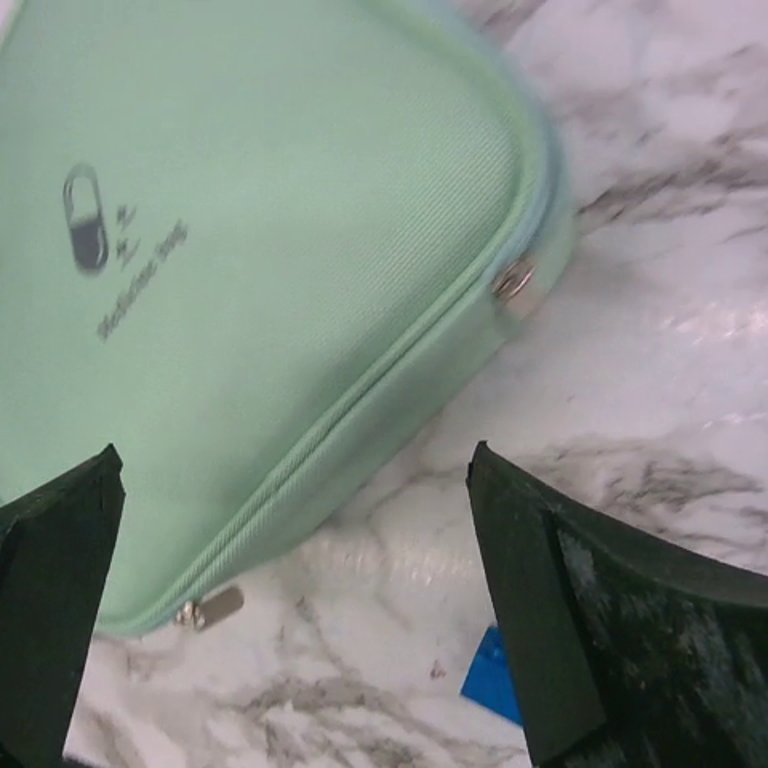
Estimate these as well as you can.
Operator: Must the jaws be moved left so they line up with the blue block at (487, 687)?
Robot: No.
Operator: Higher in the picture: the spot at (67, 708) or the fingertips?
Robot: The fingertips.
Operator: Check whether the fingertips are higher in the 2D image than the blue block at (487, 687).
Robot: Yes.
